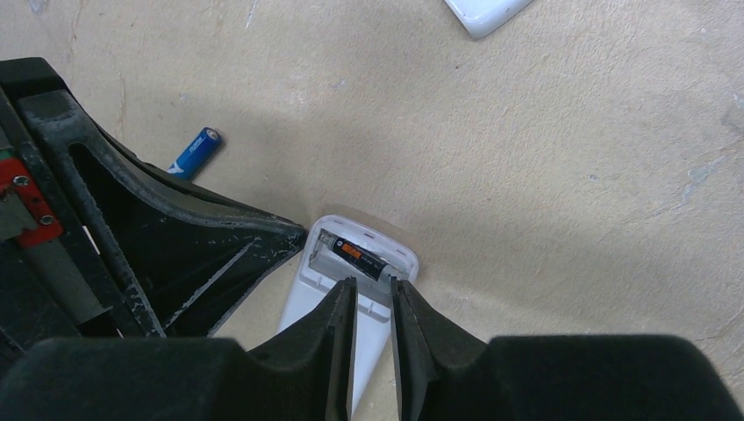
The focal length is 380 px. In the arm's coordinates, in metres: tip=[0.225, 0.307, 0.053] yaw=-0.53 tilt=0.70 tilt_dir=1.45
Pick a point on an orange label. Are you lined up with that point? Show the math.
Orange label: pixel (347, 247)
Where the gripper would land if lowered vertically: (390, 267)
Offset right in the picture ≈ -0.020 m
Offset up in the picture ≈ 0.007 m
Picture right, in the arm's axes = (cos(yaw), sin(yaw)) = (cos(-0.53), sin(-0.53)) = (0.863, -0.506)
Picture up, in the arm's axes = (-sin(yaw), cos(yaw)) = (0.506, 0.863)
Move = offset right × picture right + offset up × picture up = -0.020 × (0.863, -0.506) + 0.007 × (0.506, 0.863) = (-0.014, 0.016) m
New position = tip + move = (0.225, 0.307) + (-0.014, 0.016) = (0.211, 0.323) m
Distance to move = √((-0.014)² + 0.016²) = 0.021 m
Lined up (within 0.02 m)? 0.021 ≥ 0.02, so no
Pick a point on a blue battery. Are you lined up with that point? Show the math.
Blue battery: pixel (203, 148)
Where the gripper would land if lowered vertically: (390, 267)
Offset right in the picture ≈ -0.102 m
Offset up in the picture ≈ 0.051 m
Picture right, in the arm's axes = (cos(yaw), sin(yaw)) = (cos(-0.53), sin(-0.53)) = (0.863, -0.506)
Picture up, in the arm's axes = (-sin(yaw), cos(yaw)) = (0.506, 0.863)
Move = offset right × picture right + offset up × picture up = -0.102 × (0.863, -0.506) + 0.051 × (0.506, 0.863) = (-0.062, 0.096) m
New position = tip + move = (0.225, 0.307) + (-0.062, 0.096) = (0.163, 0.403) m
Distance to move = √((-0.062)² + 0.096²) = 0.114 m
Lined up (within 0.02 m)? 0.114 ≥ 0.02, so no
